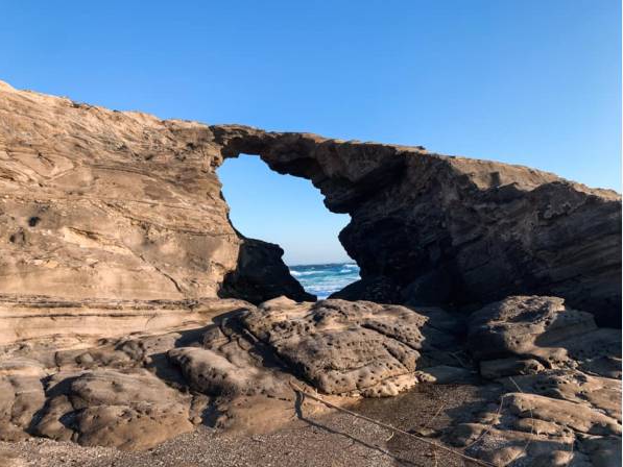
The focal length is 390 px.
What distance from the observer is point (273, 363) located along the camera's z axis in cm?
836

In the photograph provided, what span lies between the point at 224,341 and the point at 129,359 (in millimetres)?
2009

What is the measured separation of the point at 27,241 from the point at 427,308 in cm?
1142

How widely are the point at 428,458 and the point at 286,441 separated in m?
2.03

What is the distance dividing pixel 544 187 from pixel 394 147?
6.87 m

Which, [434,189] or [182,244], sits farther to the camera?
[434,189]

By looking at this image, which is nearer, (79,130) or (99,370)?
(99,370)

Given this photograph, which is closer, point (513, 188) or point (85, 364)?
point (85, 364)

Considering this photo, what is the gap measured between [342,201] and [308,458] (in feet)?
52.7

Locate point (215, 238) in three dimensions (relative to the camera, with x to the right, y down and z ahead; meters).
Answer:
(-3.44, 0.17, 14.04)

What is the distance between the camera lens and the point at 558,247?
38.6 feet

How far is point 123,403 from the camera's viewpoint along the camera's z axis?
6.39 metres

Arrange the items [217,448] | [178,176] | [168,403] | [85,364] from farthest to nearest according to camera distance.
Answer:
[178,176] → [85,364] → [168,403] → [217,448]

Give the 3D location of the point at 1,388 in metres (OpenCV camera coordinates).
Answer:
(-5.15, 2.58, 6.52)

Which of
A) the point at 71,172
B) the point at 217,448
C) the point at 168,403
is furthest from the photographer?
the point at 71,172

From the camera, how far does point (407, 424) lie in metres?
6.54

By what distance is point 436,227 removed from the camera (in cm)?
1657

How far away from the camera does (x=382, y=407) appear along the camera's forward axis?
7393mm

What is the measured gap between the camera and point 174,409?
648 centimetres

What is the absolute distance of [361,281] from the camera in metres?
20.5

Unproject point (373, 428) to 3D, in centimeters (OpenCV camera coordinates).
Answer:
(99, 316, 634)

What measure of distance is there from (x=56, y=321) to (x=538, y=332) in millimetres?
11362

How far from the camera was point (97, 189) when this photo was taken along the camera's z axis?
39.8 feet
